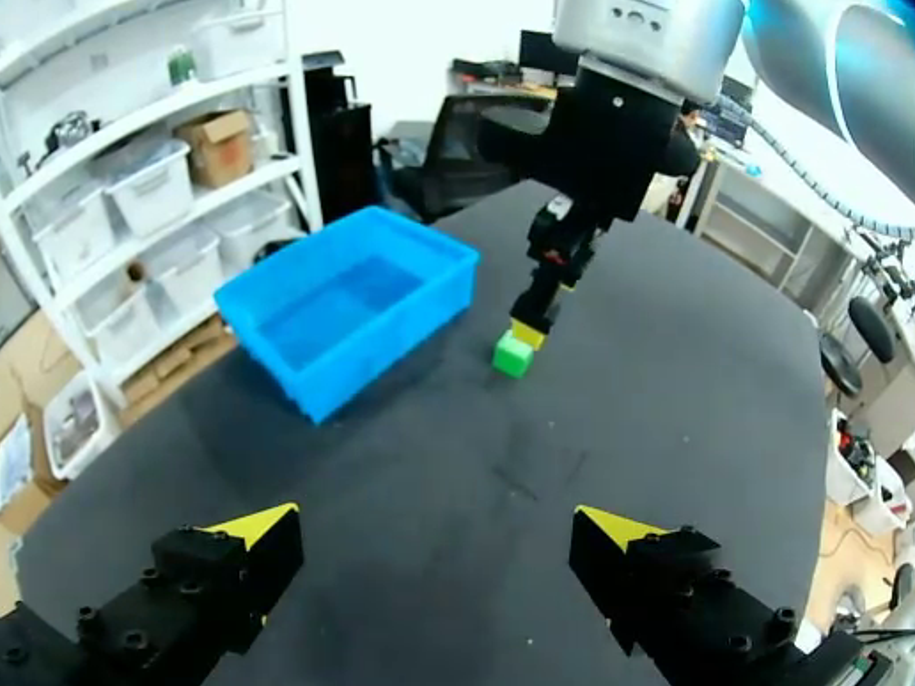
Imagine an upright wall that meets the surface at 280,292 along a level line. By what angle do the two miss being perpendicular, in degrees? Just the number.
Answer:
85
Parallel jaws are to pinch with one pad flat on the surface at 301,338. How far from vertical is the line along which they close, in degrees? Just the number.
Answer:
3
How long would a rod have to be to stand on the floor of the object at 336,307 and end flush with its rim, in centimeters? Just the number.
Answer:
6.9
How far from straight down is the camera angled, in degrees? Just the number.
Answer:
44
